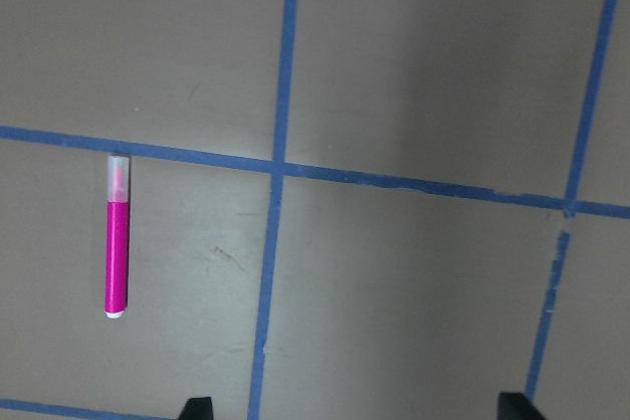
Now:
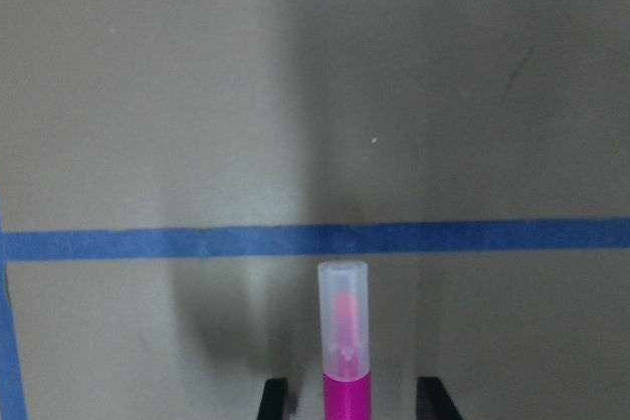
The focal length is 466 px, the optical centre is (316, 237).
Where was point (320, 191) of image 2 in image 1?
[116, 126]
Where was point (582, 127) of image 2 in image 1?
[222, 117]
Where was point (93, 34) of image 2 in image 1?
[29, 47]
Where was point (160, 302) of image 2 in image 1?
[45, 163]
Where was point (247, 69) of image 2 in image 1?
[90, 72]
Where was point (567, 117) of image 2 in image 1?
[216, 112]
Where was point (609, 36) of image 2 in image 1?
[234, 82]
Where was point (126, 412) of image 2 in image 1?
[25, 210]
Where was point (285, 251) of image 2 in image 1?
[100, 149]
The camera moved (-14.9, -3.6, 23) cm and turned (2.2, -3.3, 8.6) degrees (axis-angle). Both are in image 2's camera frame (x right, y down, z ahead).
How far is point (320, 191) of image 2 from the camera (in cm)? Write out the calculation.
Same point in image 1: (116, 126)
Lens distortion: small
Without the rotation = (116, 126) rotated by (-2.2, 3.3, -8.6) degrees = (136, 175)
Shift in x = 136 - 320 = -184 px
Pixels from centre = 136 - 316 = -180 px
Depth = (focal length * move right - pixels from centre * move ahead) / shift = (466 * (-14.9) - (-180) * 23) / (-184) = (-6943.4 - (-4140)) / (-184) = -2803.4 / (-184) = 15.2 cm
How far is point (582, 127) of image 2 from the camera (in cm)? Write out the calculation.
Same point in image 1: (222, 117)
Lens distortion: small
Without the rotation = (222, 117) rotated by (-2.2, 3.3, -8.6) degrees = (235, 150)
Shift in x = 235 - 582 = -347 px
Pixels from centre = 235 - 316 = -81 px
Depth = (focal length * move right - pixels from centre * move ahead) / shift = (466 * (-14.9) - (-81) * 23) / (-347) = (-6943.4 - (-1863)) / (-347) = -5080.4 / (-347) = 14.6 cm
